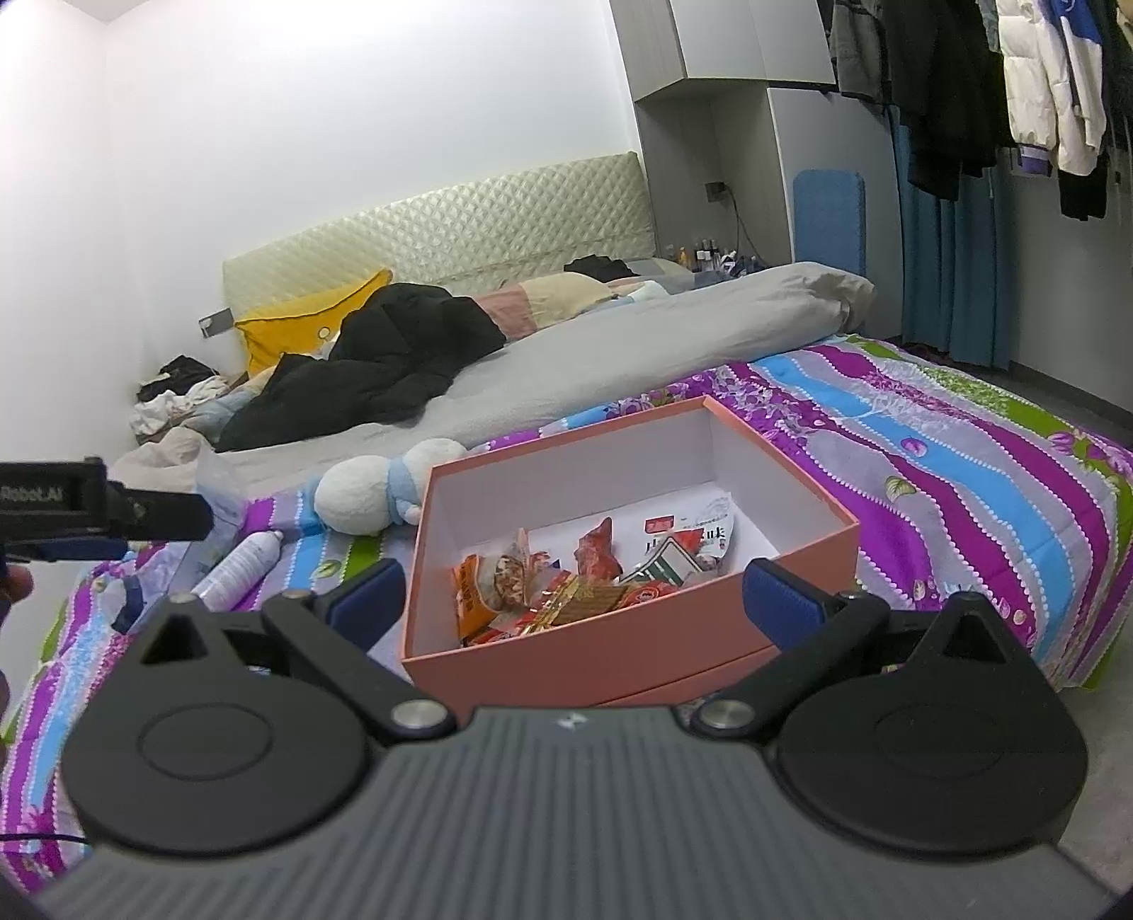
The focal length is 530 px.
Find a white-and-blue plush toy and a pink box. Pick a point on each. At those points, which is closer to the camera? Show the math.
White-and-blue plush toy: at (363, 496), depth ≈ 63.6 cm
Pink box: at (678, 647), depth ≈ 33.9 cm
Comparison: 33.9 < 63.6
Closer: pink box
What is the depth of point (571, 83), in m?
1.899
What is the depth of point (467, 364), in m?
1.139
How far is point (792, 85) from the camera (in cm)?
162.8
